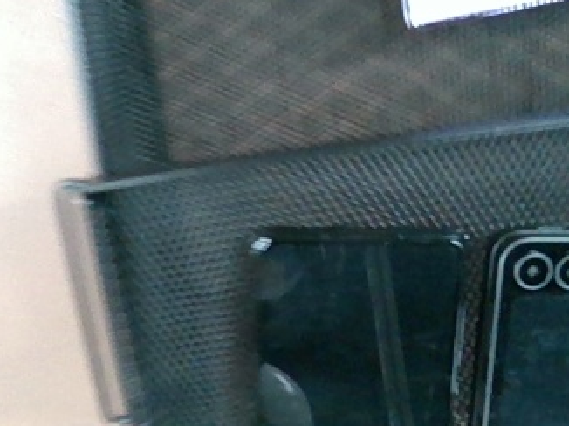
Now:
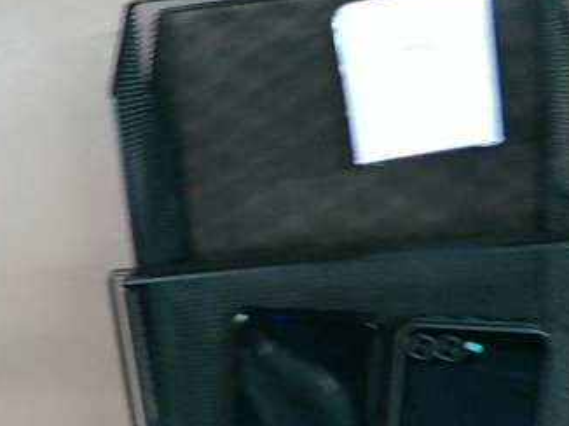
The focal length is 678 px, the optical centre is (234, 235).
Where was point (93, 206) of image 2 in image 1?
[35, 122]
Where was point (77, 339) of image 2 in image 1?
[24, 301]
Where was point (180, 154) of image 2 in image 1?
[150, 44]
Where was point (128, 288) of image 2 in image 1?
[90, 201]
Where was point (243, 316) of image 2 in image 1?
[264, 241]
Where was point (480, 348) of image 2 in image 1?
out of view
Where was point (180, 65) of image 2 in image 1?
out of view
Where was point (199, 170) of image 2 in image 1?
[177, 65]
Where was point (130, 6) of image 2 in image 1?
out of view
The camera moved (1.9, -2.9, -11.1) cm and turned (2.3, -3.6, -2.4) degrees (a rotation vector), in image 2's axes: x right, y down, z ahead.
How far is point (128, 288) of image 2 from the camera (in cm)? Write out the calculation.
Match in image 1: (90, 201)
Lens distortion: small
Corrected for the turn = (90, 201) rotated by (-2.3, 3.6, 2.4) degrees = (135, 223)
Disparity in y = 223 - 288 = -65 px
Pixels from centre = 223 - 235 = -12 px
Depth = (focal length × move down - pixels from centre × move ahead) / disparity = (678 × (-2.9) - (-12) × (-11.1)) / (-65) = (-1966.2 - 133.2) / (-65) = -2099.4 / (-65) = 32.3 cm
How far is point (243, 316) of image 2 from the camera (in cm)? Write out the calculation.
Match in image 1: (264, 241)
Lens distortion: small
Corrected for the turn = (264, 241) rotated by (-2.3, 3.6, 2.4) degrees = (306, 270)
Disparity in x = 306 - 243 = 63 px
Pixels from centre = 306 - 234 = 72 px
Depth = (focal length × move right - pixels from centre × move ahead) / disparity = (678 × 1.9 - 72 × (-11.1)) / 63 = (1288.2 - (-799.2)) / 63 = 2087.4 / 63 = 33.1 cm
